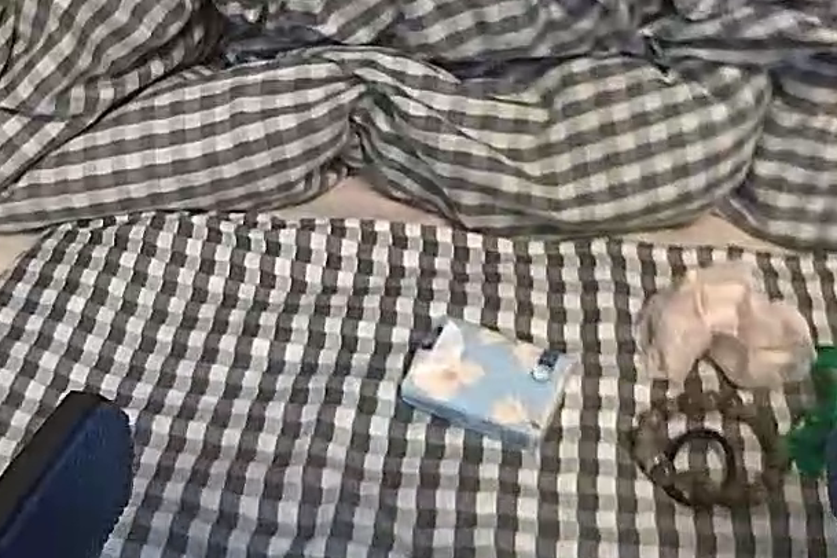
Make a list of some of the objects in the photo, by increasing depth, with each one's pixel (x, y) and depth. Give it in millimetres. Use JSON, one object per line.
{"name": "dark hair tie", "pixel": [667, 440], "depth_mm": 404}
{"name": "blue floral tissue pack", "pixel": [483, 380], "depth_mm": 408}
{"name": "crumpled white tissue", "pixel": [722, 314], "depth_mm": 416}

